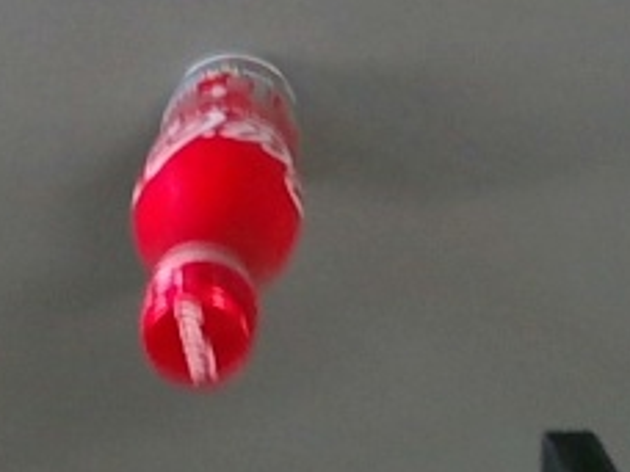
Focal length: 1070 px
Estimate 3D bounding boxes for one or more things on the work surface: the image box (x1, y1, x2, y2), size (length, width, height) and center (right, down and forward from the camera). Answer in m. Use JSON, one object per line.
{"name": "red plastic bottle", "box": [133, 55, 304, 386], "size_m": [0.045, 0.039, 0.179], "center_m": [-0.028, -0.022, 0.330]}

